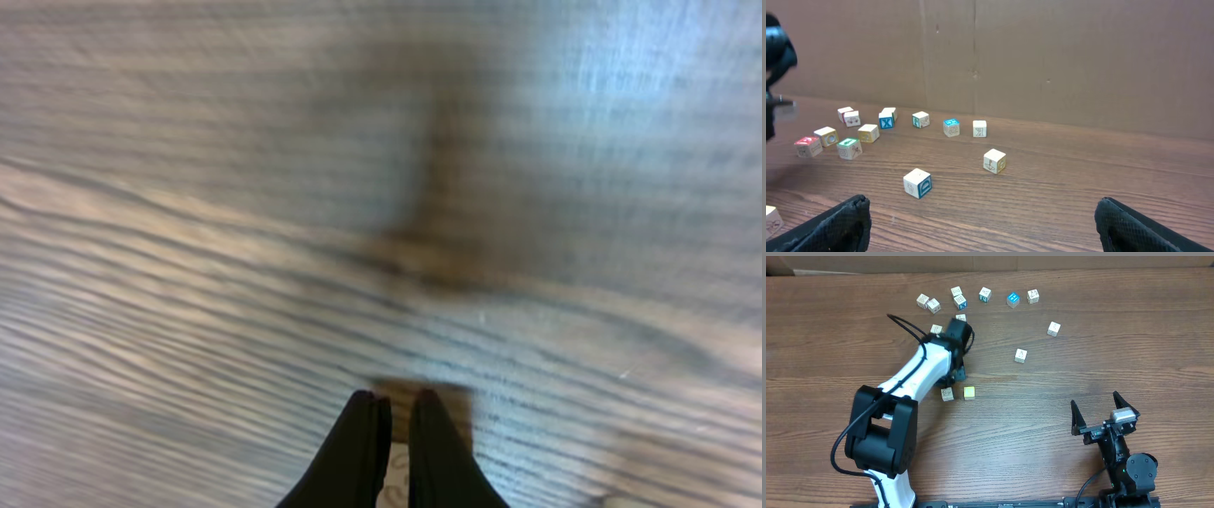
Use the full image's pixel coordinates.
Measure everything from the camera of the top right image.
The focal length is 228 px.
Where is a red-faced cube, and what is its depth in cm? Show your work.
Pixel: (806, 145)
Endpoints: (805, 136), (812, 156)
Size in pixels = √((812 - 805)² + (156 - 136)²) = 21 px
Actual size ≈ 4.1 cm
Distance from the camera = focal length · actual size / size in pixels = 228 · 4.1 / 21 = 44.5 cm
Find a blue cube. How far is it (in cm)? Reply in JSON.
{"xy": [886, 122], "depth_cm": 55.4}
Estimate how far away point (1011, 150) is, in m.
0.482
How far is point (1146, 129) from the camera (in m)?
0.574
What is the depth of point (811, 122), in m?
0.576
